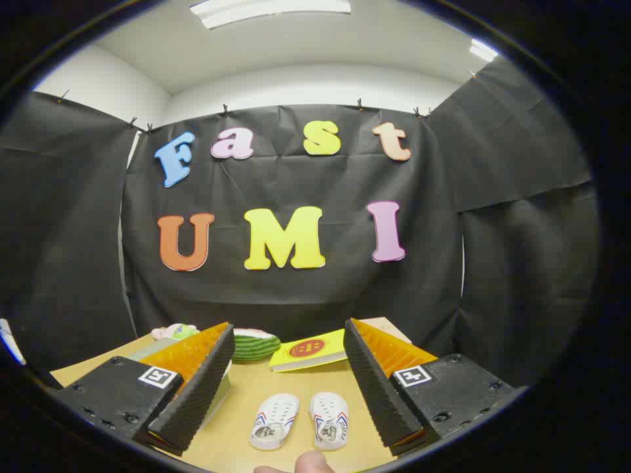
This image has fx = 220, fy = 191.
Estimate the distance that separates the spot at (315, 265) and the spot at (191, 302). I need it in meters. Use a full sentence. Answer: The distance of the spot at (315, 265) from the spot at (191, 302) is about 0.642 m.
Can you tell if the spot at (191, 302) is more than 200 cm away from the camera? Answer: No
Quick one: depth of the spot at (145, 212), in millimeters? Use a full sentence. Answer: Measured from the camera, the spot at (145, 212) is 952 mm away.
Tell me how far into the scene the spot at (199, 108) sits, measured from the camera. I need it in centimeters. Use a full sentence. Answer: The range from the camera to the spot at (199, 108) is 117.2 cm.
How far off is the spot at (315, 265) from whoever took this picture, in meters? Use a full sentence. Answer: The estimated depth of the spot at (315, 265) from the camera is 0.955 m.
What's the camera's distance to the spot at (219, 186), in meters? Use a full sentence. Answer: Along the camera's viewing axis, the spot at (219, 186) is 1.007 m out.
